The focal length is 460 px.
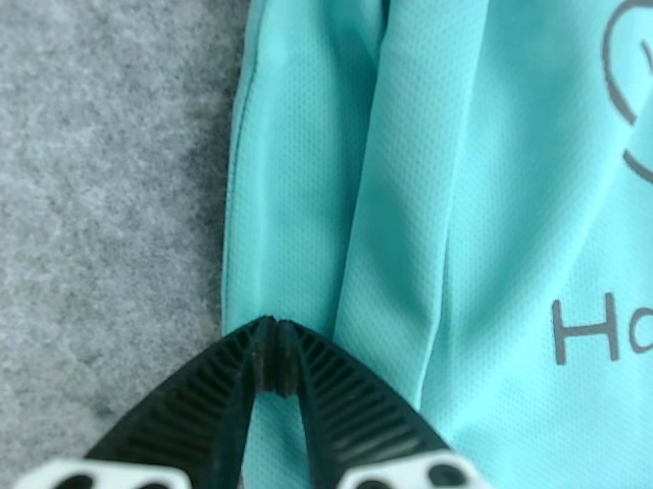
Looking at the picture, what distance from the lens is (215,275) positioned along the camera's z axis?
0.414 feet

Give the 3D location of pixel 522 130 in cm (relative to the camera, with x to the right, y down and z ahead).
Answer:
(5.2, -2.8, 12.0)

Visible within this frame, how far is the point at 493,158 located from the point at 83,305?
115mm

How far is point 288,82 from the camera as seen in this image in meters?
0.114

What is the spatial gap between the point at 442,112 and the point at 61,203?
0.321 ft

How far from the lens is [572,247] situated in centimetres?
11.6

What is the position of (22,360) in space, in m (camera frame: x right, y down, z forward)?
(-0.079, 0.032, 0.123)

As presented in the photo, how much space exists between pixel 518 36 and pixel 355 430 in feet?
0.335

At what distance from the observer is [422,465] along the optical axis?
0.075 metres

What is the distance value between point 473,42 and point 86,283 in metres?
0.112

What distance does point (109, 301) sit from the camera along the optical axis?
124 millimetres

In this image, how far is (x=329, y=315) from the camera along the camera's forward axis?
12.2 cm

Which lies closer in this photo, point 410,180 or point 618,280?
point 410,180

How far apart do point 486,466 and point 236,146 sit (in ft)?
0.345

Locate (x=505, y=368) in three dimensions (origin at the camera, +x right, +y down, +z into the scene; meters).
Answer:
(0.047, 0.033, 0.118)

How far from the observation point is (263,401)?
0.115 m

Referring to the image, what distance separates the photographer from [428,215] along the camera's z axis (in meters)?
0.105

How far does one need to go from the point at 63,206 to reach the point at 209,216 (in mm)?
37

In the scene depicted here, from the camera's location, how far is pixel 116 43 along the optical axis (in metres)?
0.120

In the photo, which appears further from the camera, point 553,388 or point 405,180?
point 553,388
